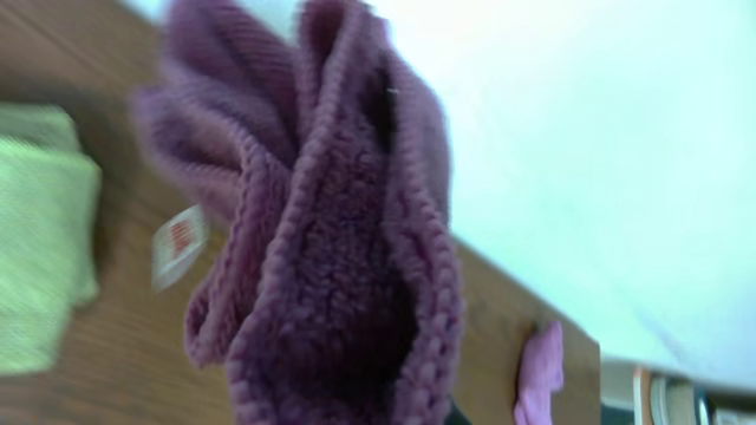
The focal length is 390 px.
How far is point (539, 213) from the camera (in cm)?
51.2
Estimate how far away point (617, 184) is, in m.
0.438
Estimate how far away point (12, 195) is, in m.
0.173
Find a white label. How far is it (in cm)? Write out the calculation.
Location: (180, 240)
Opposite edges: (158, 230), (192, 264)
Size in pixels = sqrt((192 - 158)**2 + (264 - 230)**2) = 48 px
Physical size ~ 3.7 cm
Distance = focal length * physical size / size in pixels = 390 * 3.7 / 48 = 30.1 cm
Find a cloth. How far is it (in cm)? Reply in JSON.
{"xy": [49, 175], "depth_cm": 18.1}
